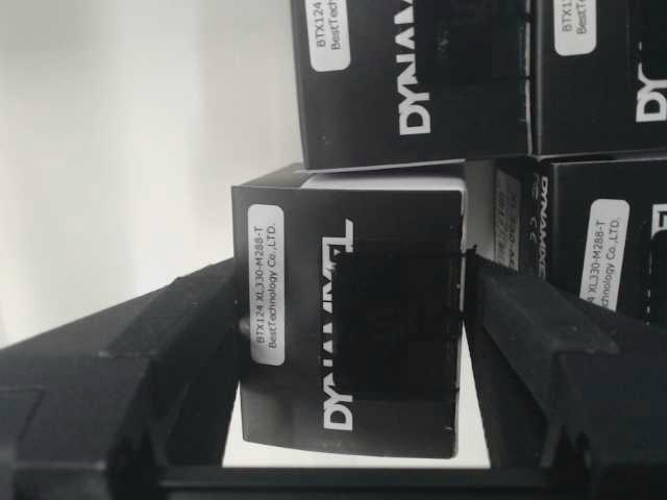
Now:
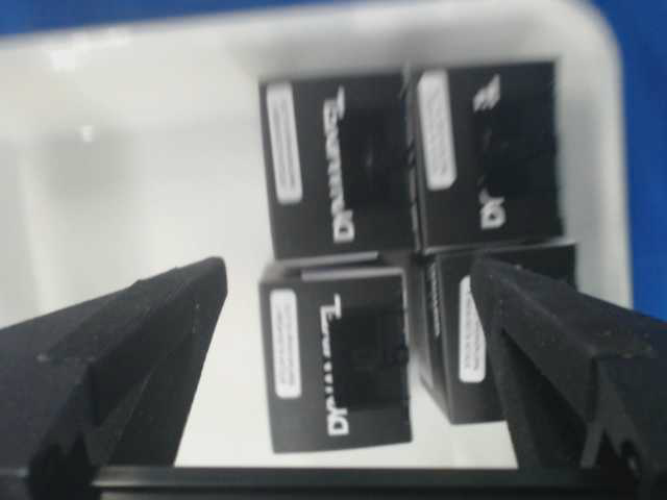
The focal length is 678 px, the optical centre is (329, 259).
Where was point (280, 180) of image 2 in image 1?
[316, 38]
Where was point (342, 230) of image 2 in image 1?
[412, 122]
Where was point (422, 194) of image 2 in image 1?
[541, 65]
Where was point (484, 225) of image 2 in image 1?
[639, 117]
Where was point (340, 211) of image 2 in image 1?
[410, 92]
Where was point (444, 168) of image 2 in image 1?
[583, 22]
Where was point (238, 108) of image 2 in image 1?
out of view
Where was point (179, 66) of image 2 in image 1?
out of view
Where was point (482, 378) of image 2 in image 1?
hidden
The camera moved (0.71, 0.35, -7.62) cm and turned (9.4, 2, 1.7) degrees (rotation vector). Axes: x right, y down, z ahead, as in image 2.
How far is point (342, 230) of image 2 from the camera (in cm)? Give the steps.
Same point in image 1: (412, 122)
Lens distortion: small
With the camera's turn undone = (412, 122) rotated by (-9.4, -2, -1.7) degrees = (384, 233)
Shift in x = 384 - 342 = 42 px
Pixels from centre = 384 - 329 = 55 px
Depth = (focal length × move right - pixels from centre × move ahead) / shift = (678 × 0.71 - 55 × (-7.62)) / 42 = (481.38 - (-419.1)) / 42 = 900.48 / 42 = 21.4 cm
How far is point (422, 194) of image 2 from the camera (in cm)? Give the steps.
Same point in image 1: (541, 65)
Lens distortion: small
With the camera's turn undone = (541, 65) rotated by (-9.4, -2, -1.7) degrees = (505, 177)
Shift in x = 505 - 422 = 83 px
Pixels from centre = 505 - 329 = 176 px
Depth = (focal length × move right - pixels from centre × move ahead) / shift = (678 × 0.71 - 176 × (-7.62)) / 83 = (481.38 - (-1341.12)) / 83 = 1822.5 / 83 = 22.0 cm
